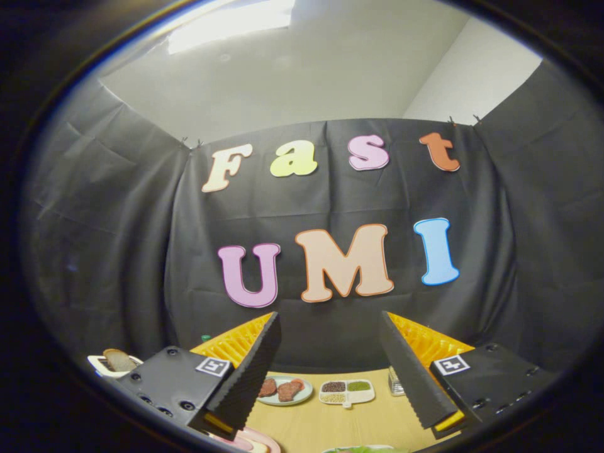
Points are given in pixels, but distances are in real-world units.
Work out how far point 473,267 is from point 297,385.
81 centimetres.

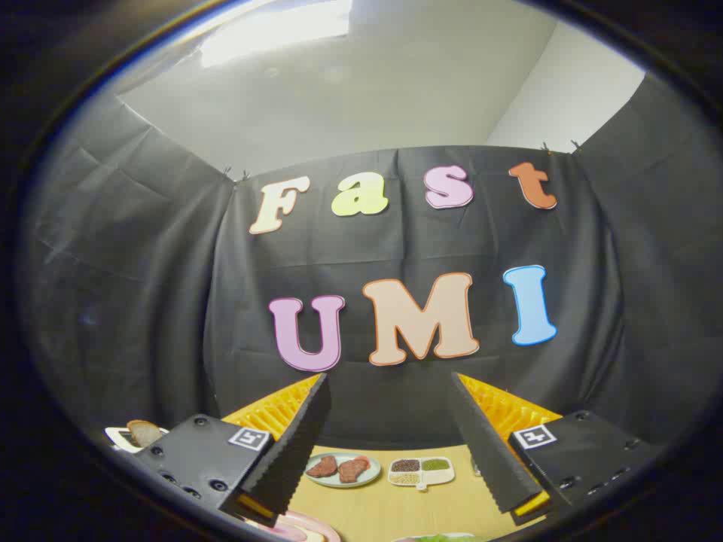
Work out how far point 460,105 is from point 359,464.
250 centimetres.

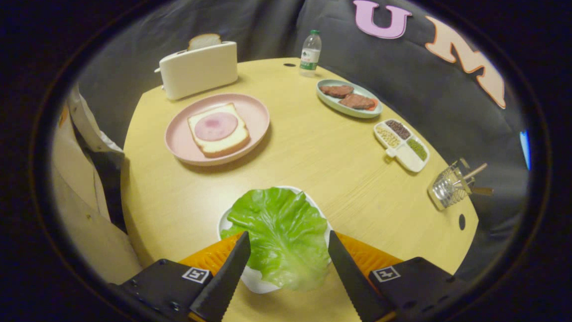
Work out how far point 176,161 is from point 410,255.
48 centimetres.

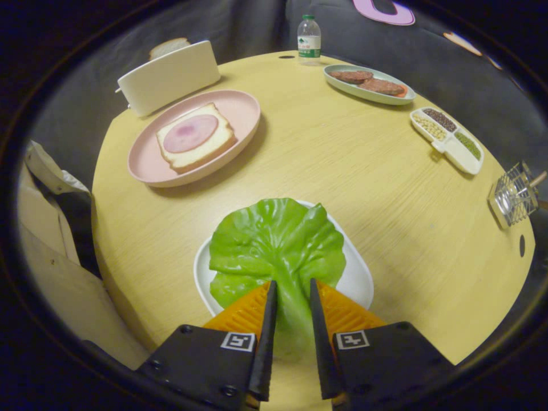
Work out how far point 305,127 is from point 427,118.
23 centimetres.

